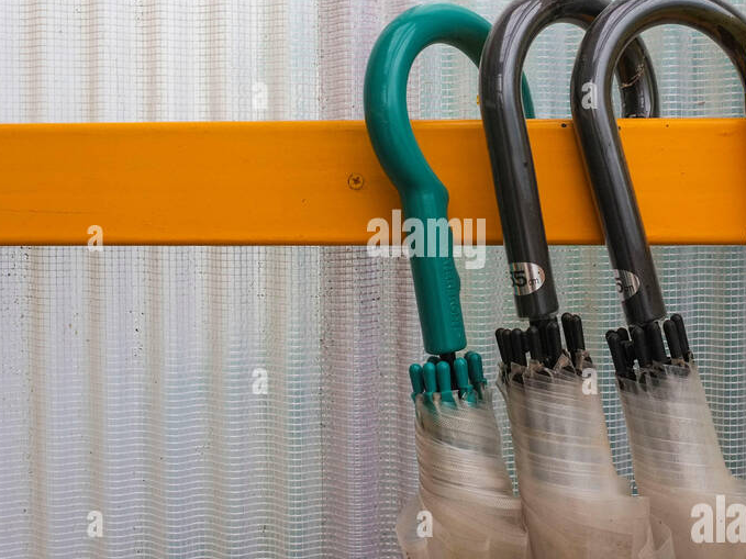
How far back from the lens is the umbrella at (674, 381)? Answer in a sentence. The range from the camera to the umbrella at (674, 381) is 20.8 inches.
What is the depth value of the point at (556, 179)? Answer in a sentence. From where the picture was taken, the point at (556, 179) is about 21.8 inches away.
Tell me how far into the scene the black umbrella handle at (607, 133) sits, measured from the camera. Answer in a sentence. The distance from the camera to the black umbrella handle at (607, 133) comes out to 20.7 inches.
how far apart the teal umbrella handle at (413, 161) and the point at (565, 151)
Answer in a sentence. The vector from the teal umbrella handle at (413, 161) to the point at (565, 151) has a length of 3.1 inches.
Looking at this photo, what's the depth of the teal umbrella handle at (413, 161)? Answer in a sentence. The distance from the camera to the teal umbrella handle at (413, 161) is 20.8 inches.
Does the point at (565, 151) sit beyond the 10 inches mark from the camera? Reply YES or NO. YES
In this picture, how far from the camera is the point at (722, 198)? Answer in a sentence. The camera is separated from the point at (722, 198) by 21.8 inches.
